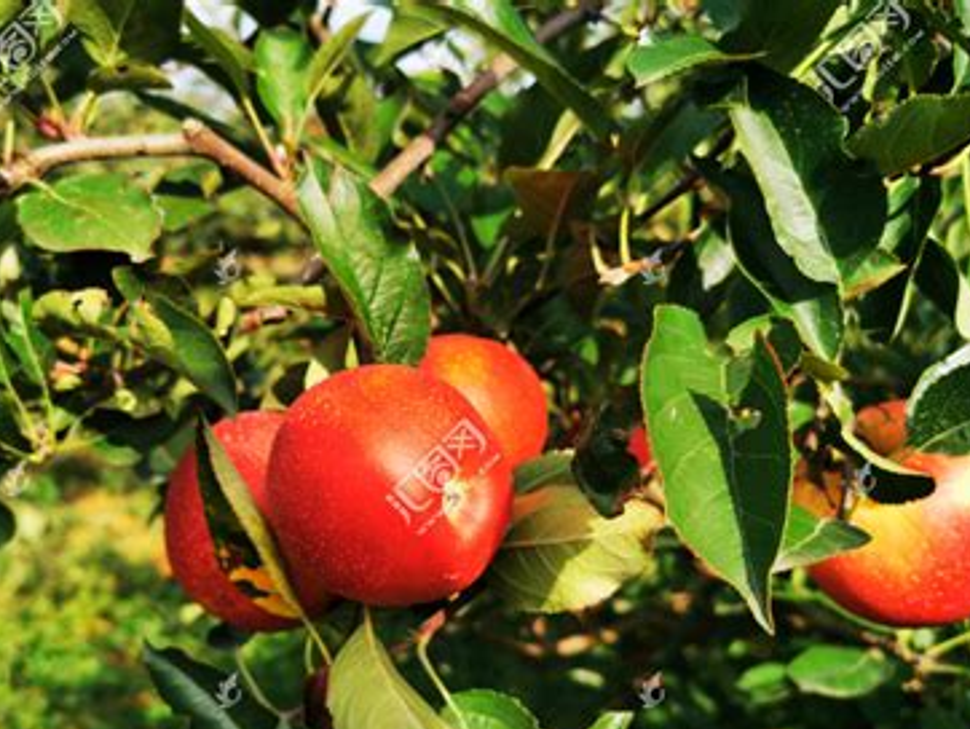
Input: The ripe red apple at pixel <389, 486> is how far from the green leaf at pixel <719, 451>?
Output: ~10.1 centimetres
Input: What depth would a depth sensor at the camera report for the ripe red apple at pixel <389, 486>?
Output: ~53.9 centimetres
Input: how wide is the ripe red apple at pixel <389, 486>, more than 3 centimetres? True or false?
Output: True
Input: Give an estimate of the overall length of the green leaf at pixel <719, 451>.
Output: ~8.8 centimetres
